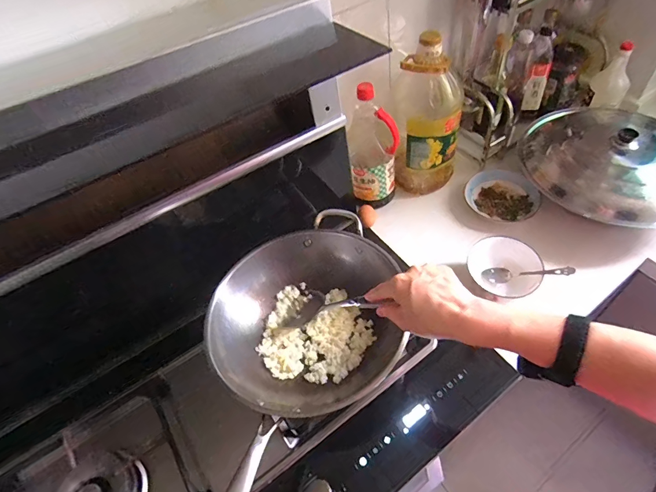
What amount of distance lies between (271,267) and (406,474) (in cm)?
53.6

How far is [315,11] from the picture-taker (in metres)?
0.587

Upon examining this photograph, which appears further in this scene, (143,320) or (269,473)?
(143,320)

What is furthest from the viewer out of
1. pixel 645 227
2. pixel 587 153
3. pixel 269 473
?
pixel 587 153

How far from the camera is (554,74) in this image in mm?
929

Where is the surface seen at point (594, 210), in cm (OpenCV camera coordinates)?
(54.2, -7.2, 71.6)

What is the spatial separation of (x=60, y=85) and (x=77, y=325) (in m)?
0.487

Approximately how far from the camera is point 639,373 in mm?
311

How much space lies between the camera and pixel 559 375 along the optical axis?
0.364 meters

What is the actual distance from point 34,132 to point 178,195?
26.6 centimetres

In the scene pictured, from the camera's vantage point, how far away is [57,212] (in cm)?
84.6

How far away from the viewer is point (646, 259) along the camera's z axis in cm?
73.0

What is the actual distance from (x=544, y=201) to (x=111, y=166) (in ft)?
3.009

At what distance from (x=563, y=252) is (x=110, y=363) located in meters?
1.041

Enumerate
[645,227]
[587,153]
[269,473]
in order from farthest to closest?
1. [587,153]
2. [645,227]
3. [269,473]

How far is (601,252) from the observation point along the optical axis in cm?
77.2

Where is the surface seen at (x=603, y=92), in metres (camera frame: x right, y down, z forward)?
(0.750, -0.419, 0.957)

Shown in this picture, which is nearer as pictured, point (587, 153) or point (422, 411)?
point (422, 411)

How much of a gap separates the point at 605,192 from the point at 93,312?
112.4 centimetres

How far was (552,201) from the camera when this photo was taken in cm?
74.2

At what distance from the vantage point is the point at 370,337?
26.06 inches

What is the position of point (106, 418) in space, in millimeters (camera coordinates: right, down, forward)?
(-364, 288, 682)

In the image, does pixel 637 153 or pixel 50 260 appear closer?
pixel 637 153
